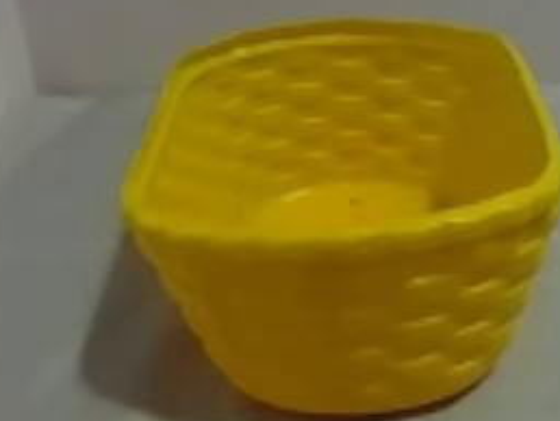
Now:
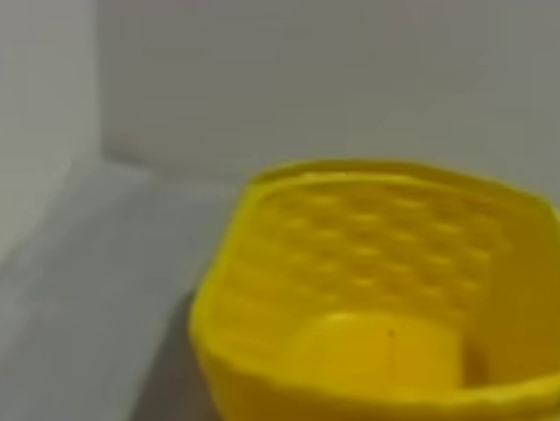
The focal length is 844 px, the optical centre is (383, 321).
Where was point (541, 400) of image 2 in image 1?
[514, 216]
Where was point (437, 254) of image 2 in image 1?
[389, 112]
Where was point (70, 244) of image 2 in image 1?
[13, 179]
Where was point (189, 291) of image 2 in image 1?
hidden
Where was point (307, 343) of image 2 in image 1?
[266, 227]
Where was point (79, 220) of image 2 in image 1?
[19, 155]
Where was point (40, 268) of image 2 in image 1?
out of view
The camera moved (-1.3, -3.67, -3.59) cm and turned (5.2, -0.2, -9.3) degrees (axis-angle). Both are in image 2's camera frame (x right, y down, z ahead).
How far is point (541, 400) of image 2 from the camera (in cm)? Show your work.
Same point in image 1: (514, 216)
Lens distortion: small
With the camera's turn undone = (514, 216) rotated by (-5.2, 0.2, 9.3) degrees = (525, 315)
Disparity in y = 315 − 400 = -85 px
Pixels from centre = 315 − 321 = -6 px
Depth = (focal length × move down − pixels from centre × move ahead) ÷ disparity = (844 × (-3.67) − (-6) × (-3.59)) ÷ (-85) = (-3097.48 − 21.54) ÷ (-85) = -3119.02 ÷ (-85) = 36.7 cm
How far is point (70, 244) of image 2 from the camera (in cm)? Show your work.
Same point in image 1: (13, 179)
Lens distortion: too large to triangulate
Estimated depth ≈ 63.4 cm
